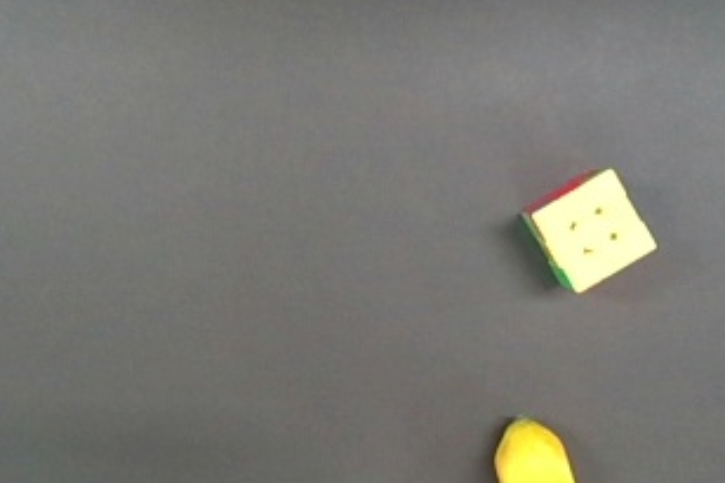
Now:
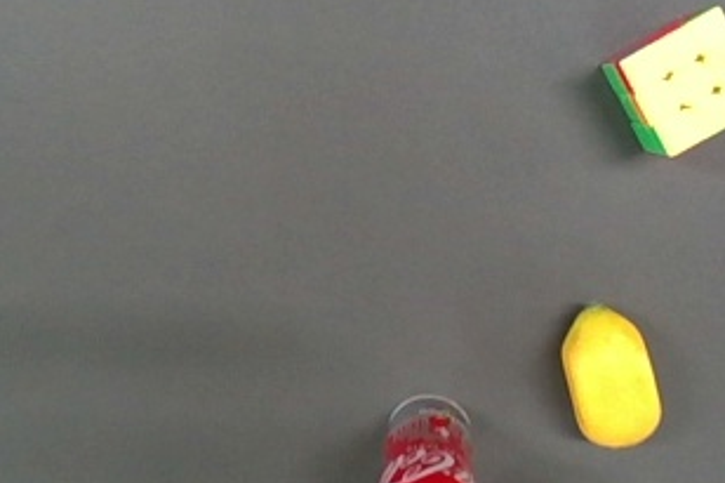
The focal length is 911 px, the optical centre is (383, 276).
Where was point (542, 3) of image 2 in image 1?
[468, 162]
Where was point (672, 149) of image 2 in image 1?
[578, 286]
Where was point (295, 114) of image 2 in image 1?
[259, 257]
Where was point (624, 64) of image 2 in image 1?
[536, 216]
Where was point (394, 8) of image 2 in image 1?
[343, 167]
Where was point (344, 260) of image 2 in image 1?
[303, 382]
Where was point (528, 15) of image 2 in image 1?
[457, 172]
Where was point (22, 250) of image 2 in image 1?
[17, 377]
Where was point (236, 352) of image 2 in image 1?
[208, 465]
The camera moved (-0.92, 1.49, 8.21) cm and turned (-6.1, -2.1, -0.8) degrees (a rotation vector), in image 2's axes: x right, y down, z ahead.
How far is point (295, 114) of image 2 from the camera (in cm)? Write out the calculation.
In image 1: (259, 257)
Lens distortion: small
Corrected for the turn = (259, 257) rotated by (6.1, 2.1, 0.8) degrees = (293, 158)
Disparity in y = 158 − 114 = 44 px
Pixels from centre = 158 − 276 = -118 px
Depth = (focal length × move down − pixels from centre × move ahead) ÷ disparity = (911 × 1.49 − (-118) × 8.21) ÷ 44 = (1357.39 − (-968.78)) ÷ 44 = 2326.17 ÷ 44 = 52.9 cm
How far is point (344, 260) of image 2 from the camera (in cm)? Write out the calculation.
In image 1: (303, 382)
Lens distortion: small
Corrected for the turn = (303, 382) rotated by (6.1, 2.1, 0.8) degrees = (336, 284)
Disparity in y = 284 − 260 = 24 px
Pixels from centre = 284 − 276 = 8 px
Depth = (focal length × move down − pixels from centre × move ahead) ÷ disparity = (911 × 1.49 − 8 × 8.21) ÷ 24 = (1357.39 − 65.68) ÷ 24 = 1291.71 ÷ 24 = 53.8 cm
